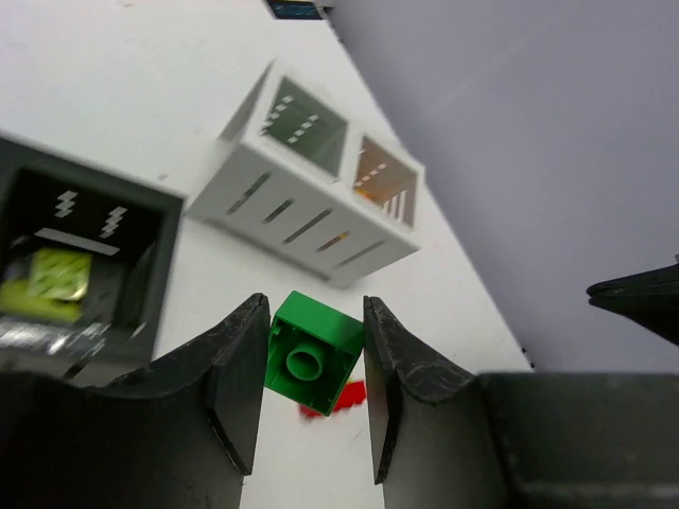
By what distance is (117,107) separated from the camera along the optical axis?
0.397m

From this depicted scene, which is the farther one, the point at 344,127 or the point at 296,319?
the point at 344,127

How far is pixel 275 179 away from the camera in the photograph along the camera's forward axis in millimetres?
337

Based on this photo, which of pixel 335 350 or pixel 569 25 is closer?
pixel 335 350

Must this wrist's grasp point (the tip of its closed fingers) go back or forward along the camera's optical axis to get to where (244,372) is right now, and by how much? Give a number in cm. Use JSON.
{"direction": "back", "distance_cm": 4.8}

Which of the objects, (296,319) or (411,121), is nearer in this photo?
(296,319)

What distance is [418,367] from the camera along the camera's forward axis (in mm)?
82

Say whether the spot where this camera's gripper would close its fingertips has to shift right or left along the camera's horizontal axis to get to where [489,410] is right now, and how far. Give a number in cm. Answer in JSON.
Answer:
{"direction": "right", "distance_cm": 2.0}

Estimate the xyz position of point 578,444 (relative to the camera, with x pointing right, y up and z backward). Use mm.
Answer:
(18, -14, -30)

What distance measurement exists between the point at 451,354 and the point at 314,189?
1.121ft

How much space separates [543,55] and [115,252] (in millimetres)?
568

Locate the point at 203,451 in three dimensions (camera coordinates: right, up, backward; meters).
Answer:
(-0.022, -0.033, -0.071)

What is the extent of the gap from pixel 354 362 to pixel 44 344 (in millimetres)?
155

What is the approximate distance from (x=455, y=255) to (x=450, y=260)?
21mm

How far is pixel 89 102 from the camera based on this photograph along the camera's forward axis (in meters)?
0.382

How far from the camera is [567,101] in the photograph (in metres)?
0.550

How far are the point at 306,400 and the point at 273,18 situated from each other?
0.587 metres

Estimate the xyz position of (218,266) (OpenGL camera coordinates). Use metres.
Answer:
(-0.110, -0.008, -0.405)

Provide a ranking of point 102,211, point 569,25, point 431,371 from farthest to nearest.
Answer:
point 569,25, point 102,211, point 431,371

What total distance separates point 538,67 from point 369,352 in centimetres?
58.8

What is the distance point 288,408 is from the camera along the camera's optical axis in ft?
1.305

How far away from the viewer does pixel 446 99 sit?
0.647m

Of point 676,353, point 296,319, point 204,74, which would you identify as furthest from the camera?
point 676,353

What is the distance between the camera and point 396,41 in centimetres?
66.3

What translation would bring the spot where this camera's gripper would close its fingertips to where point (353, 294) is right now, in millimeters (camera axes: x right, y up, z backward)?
(32, -26, -347)

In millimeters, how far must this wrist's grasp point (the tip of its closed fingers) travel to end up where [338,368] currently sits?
24

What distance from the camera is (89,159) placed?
36.5 cm
